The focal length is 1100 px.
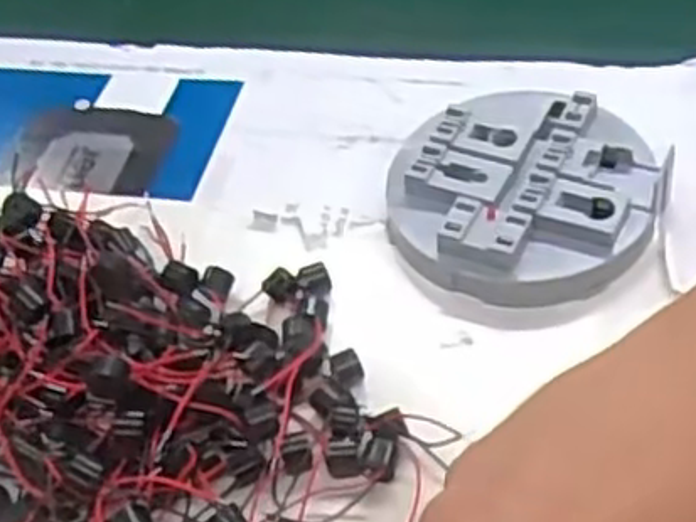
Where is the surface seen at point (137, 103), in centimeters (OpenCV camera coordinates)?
(-9.5, -7.2, 50.3)

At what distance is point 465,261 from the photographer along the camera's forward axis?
39.2 cm

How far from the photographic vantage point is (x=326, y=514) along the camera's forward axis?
346mm

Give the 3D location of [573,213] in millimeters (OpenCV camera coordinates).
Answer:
(82, -17, 394)

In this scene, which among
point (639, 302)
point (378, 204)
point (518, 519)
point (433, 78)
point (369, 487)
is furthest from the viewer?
point (433, 78)

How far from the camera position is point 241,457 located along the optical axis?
1.177 ft

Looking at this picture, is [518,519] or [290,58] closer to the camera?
[518,519]

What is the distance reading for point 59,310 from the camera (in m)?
0.384

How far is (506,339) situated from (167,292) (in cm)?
12.3

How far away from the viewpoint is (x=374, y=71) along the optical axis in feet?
1.625

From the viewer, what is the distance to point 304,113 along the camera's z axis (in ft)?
1.591

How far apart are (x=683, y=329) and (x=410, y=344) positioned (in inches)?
6.00

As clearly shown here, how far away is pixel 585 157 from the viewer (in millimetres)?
412

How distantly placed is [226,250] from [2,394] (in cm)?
10.2

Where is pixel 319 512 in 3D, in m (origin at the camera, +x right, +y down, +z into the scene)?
(-0.009, 0.079, 0.347)

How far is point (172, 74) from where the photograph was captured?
1.667 ft

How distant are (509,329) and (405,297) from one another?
0.041 metres

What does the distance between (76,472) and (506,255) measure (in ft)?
0.527

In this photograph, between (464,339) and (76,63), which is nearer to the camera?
(464,339)

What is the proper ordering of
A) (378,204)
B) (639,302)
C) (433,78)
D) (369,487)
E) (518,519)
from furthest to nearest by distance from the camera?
(433,78) > (378,204) > (639,302) > (369,487) > (518,519)

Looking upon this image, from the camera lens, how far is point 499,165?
0.415 m

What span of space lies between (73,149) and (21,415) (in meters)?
0.152

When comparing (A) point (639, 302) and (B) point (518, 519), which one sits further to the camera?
(A) point (639, 302)
